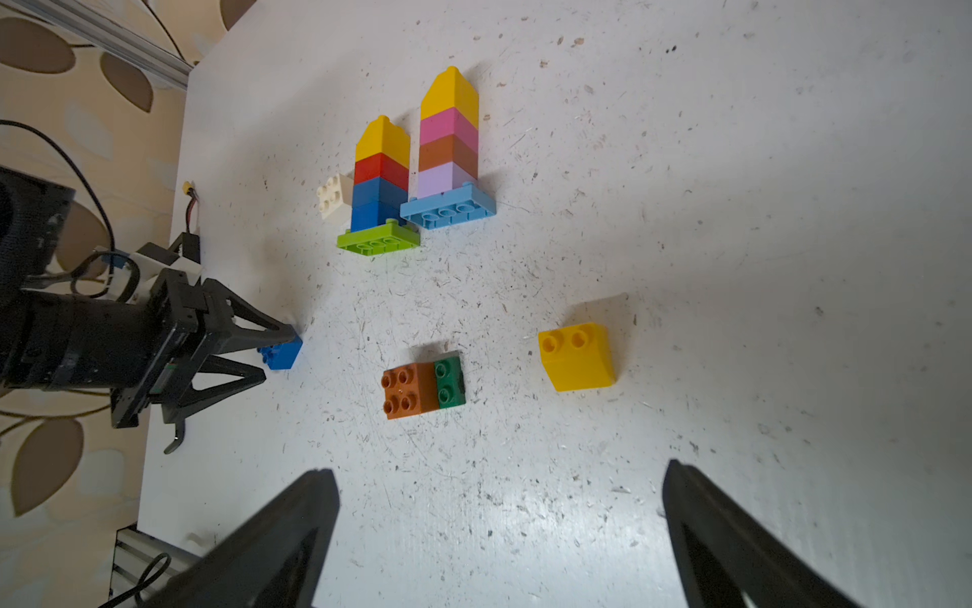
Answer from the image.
Would a finger opening of 7.7 centimetres be too small for the orange brick seen at (410, 389)?
Options: No | Yes
Answer:
No
Going from the yellow brick seen at (575, 349) to the orange brick seen at (410, 389), what are the camera-frame left/right, up/down and forward/back distances?
Options: left by 9.9 centimetres, then down by 3.3 centimetres, then forward by 5.6 centimetres | left by 9.9 centimetres, then up by 3.3 centimetres, then forward by 5.6 centimetres | right by 9.9 centimetres, then down by 3.3 centimetres, then forward by 5.6 centimetres | right by 9.9 centimetres, then up by 3.3 centimetres, then forward by 5.6 centimetres
Answer:
left by 9.9 centimetres, then down by 3.3 centimetres, then forward by 5.6 centimetres
what's the camera-frame offset from the green brick seen at (450, 383) to the yellow brick seen at (575, 349) (left/right, up/down, forward/back)?
Options: right by 7.2 centimetres, then up by 3.1 centimetres, then back by 6.2 centimetres | left by 7.2 centimetres, then down by 3.1 centimetres, then back by 6.2 centimetres | right by 7.2 centimetres, then down by 3.1 centimetres, then back by 6.2 centimetres | left by 7.2 centimetres, then up by 3.1 centimetres, then back by 6.2 centimetres
Answer:
right by 7.2 centimetres, then up by 3.1 centimetres, then back by 6.2 centimetres
